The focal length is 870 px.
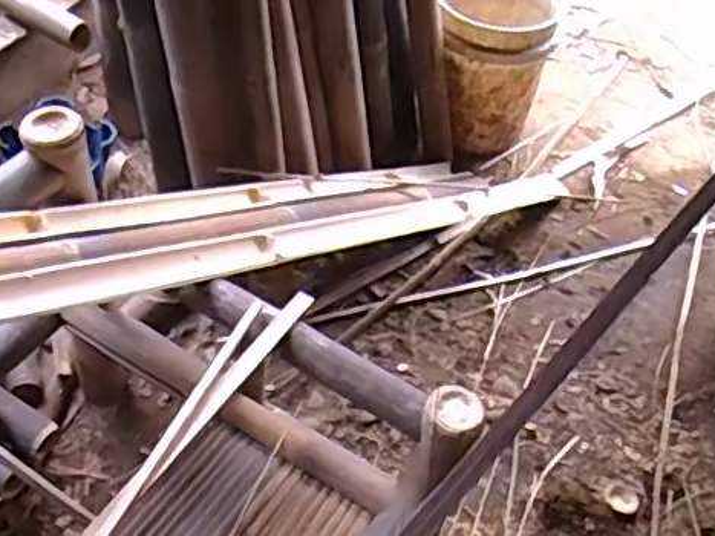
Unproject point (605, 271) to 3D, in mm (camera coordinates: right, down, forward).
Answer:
(533, 8, 1899)

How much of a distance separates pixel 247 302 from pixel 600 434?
2.641 ft

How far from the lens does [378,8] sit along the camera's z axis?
1.733 metres

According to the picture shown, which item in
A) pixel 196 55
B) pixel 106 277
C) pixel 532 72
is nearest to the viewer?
pixel 106 277

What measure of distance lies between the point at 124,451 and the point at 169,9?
29.74 inches

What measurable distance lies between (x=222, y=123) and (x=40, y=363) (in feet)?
1.782

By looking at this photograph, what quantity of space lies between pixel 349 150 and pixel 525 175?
48.7 cm

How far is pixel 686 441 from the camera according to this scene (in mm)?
1647

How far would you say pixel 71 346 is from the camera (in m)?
1.541

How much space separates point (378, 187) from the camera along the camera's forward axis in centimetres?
169.9

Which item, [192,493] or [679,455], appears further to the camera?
[679,455]

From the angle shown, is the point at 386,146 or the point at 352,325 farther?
the point at 386,146

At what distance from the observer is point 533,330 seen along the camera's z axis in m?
1.782

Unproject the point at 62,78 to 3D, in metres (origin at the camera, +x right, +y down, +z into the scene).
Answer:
(-0.680, -0.435, 1.992)

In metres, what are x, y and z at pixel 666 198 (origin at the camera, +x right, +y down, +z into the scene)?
(0.727, -0.164, 2.084)

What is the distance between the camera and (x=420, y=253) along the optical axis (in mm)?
1871

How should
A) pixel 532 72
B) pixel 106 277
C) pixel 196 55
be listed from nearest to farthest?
pixel 106 277 → pixel 196 55 → pixel 532 72

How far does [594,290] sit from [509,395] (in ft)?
1.150

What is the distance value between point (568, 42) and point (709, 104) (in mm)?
416

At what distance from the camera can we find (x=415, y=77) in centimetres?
189.4

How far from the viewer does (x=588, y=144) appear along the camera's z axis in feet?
7.142

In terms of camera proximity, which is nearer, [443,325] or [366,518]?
[366,518]

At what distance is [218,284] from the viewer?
1186 mm
